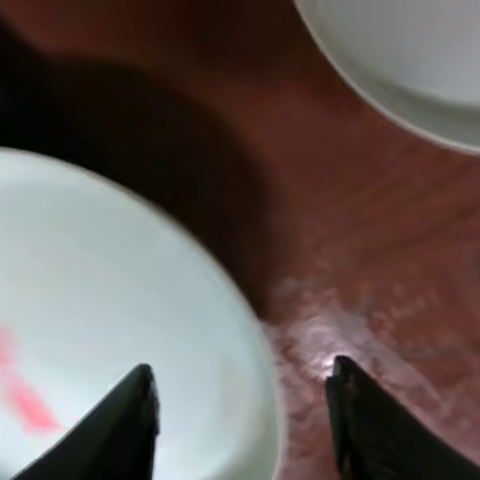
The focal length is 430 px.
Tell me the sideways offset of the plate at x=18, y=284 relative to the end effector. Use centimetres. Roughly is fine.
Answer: Maybe 8 centimetres left.
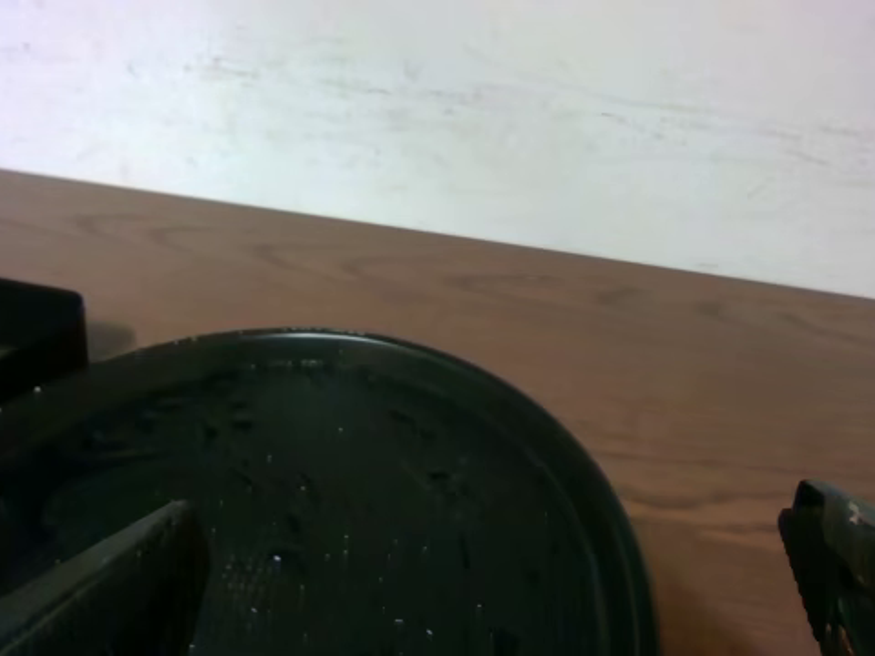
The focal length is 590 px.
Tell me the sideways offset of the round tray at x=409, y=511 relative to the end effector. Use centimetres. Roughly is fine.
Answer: Maybe 4 centimetres left.
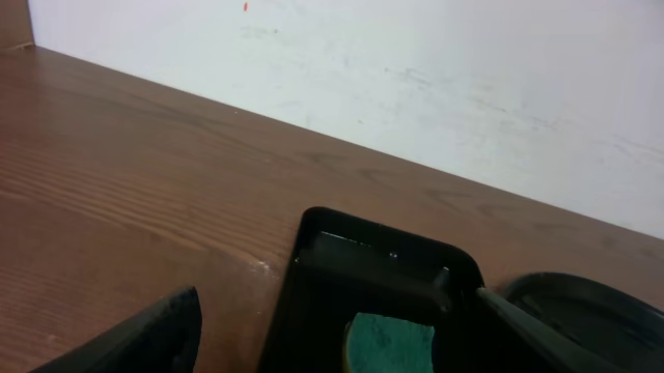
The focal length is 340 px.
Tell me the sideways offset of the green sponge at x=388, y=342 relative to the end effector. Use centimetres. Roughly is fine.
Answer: Maybe 4 centimetres right.
